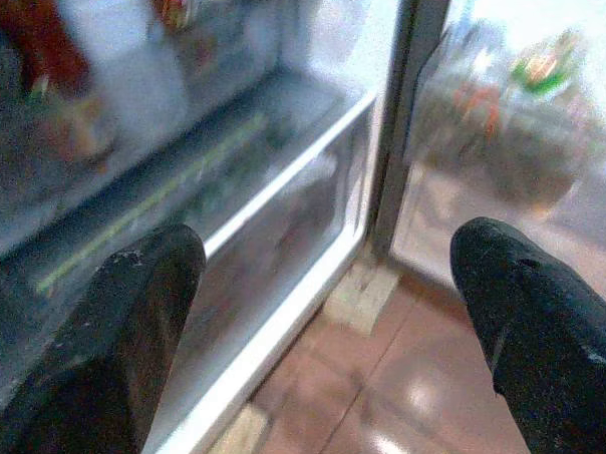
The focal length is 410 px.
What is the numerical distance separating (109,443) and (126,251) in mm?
32

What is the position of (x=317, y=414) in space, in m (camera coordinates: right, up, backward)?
(0.023, -0.299, -0.647)

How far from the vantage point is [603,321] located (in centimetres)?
6.1

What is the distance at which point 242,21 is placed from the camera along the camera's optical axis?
421mm

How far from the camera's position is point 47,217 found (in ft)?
1.120

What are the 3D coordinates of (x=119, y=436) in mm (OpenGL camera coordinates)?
(-29, -33, -63)

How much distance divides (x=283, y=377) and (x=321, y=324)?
115 millimetres

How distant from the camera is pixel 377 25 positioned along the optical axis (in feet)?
1.433

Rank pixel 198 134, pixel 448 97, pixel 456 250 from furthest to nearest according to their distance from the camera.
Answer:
1. pixel 198 134
2. pixel 448 97
3. pixel 456 250

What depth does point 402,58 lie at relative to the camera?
45.1 centimetres

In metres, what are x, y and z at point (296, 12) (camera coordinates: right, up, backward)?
(-0.007, 0.251, -0.472)

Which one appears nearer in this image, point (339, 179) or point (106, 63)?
point (106, 63)

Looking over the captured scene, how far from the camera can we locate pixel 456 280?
0.103 metres

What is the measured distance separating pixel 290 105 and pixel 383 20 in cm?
13.7

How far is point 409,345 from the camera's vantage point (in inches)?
28.39

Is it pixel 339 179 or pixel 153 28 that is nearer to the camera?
pixel 153 28

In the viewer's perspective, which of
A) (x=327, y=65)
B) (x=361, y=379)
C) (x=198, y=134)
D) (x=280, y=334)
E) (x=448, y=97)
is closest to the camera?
(x=448, y=97)

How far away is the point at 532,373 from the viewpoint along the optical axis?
69 mm

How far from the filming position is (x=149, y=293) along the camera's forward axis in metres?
0.069

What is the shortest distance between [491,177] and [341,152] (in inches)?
7.06

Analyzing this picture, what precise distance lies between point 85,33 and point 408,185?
0.408 meters

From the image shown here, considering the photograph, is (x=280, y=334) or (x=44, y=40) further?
(x=280, y=334)

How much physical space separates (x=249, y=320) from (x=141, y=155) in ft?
0.870
